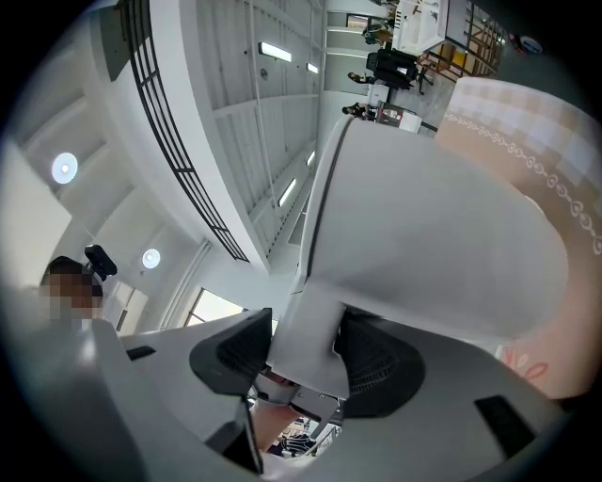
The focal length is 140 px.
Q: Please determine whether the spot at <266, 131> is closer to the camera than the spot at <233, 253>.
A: yes
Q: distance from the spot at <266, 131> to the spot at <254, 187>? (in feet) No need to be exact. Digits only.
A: 4
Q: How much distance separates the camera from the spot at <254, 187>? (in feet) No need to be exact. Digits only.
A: 9
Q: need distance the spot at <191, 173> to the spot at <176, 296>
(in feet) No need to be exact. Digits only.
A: 12
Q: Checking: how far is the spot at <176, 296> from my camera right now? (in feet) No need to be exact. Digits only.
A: 10
